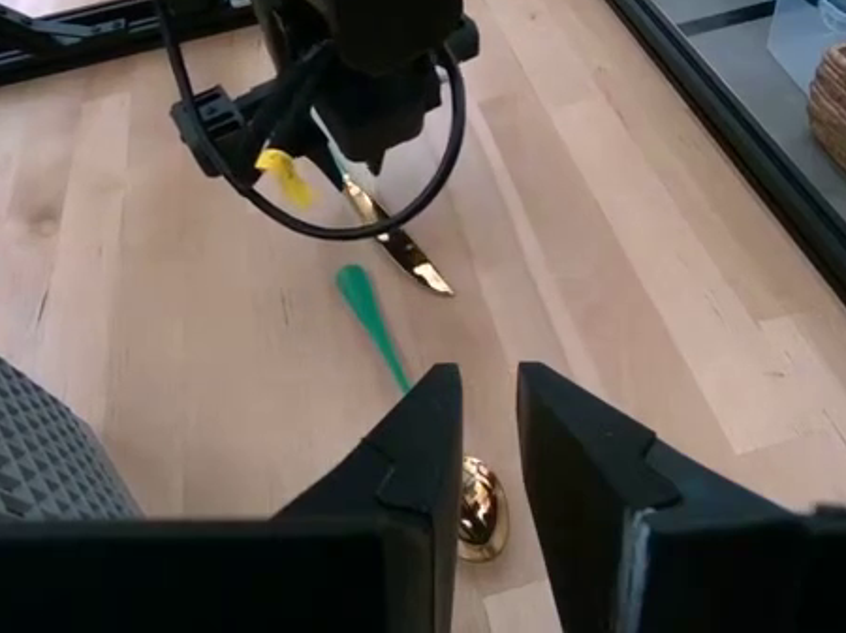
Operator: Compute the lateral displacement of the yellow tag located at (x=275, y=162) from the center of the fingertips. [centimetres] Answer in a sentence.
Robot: Centering the tool tip on the yellow tag located at (x=275, y=162) calls for a sideways translation of 9.5 centimetres left.
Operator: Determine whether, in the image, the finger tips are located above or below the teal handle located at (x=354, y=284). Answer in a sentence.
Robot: In the image, the finger tips are below the teal handle located at (x=354, y=284).
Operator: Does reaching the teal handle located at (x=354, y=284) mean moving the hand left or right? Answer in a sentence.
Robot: For alignment with the teal handle located at (x=354, y=284), the direction of travel is left.
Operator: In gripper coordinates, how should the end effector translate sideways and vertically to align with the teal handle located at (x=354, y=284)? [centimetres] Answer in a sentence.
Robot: The sideways and vertical offset from the gripper's axis to the teal handle located at (x=354, y=284) is 5.9 centimetres left and 7.7 centimetres down.
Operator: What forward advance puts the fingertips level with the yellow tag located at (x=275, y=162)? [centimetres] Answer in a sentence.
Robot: Along where the gripper points, the separation between its tips and the yellow tag located at (x=275, y=162) is 24.3 centimetres.
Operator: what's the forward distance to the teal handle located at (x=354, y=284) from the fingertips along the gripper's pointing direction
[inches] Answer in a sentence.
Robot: The remaining forward travel before the fingers are even with the teal handle located at (x=354, y=284) is 10.7 inches.
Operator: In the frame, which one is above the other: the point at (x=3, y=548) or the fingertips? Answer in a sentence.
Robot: In the frame, the fingertips are above the point at (x=3, y=548).
